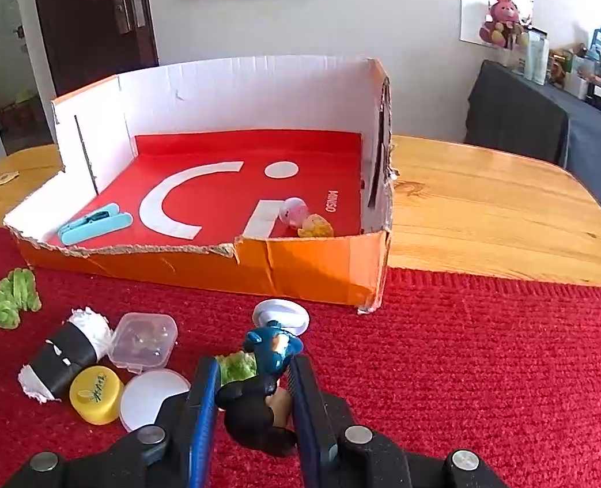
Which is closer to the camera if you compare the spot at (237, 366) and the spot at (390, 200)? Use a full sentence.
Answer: Between the spot at (237, 366) and the spot at (390, 200), the lens is nearest to the spot at (237, 366).
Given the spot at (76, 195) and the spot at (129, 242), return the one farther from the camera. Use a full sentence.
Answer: Comparing the spot at (76, 195) with the spot at (129, 242), the object at greater depth is the spot at (76, 195).
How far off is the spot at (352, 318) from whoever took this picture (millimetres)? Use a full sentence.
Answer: The range from the camera to the spot at (352, 318) is 198 millimeters.
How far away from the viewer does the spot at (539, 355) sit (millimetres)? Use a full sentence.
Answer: The photo places the spot at (539, 355) at a depth of 171 millimeters.
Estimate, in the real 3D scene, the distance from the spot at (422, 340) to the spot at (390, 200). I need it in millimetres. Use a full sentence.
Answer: distance from the spot at (422, 340) to the spot at (390, 200) is roughly 79 millimeters
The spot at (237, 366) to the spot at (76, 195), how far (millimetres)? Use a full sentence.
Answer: From the spot at (237, 366) to the spot at (76, 195) it is 268 millimeters.
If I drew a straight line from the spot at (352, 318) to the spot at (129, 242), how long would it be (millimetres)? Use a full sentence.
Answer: The spot at (129, 242) lies at a distance from the spot at (352, 318) of about 174 millimeters.
